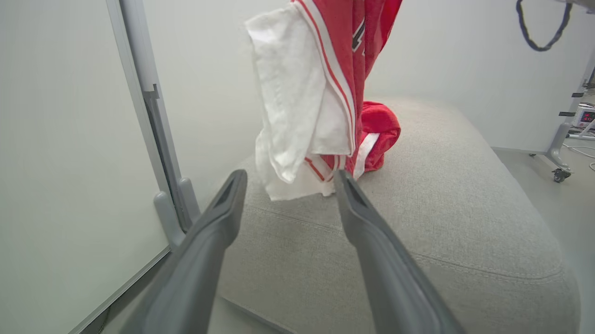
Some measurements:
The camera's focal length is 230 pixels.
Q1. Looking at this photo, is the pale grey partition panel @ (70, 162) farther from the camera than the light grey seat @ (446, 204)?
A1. Yes

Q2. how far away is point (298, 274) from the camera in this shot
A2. 32.9 centimeters

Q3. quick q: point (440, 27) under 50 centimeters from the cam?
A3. No

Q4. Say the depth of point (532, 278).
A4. 23.1 centimeters

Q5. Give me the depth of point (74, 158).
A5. 40.3 centimeters

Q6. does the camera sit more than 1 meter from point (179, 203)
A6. No

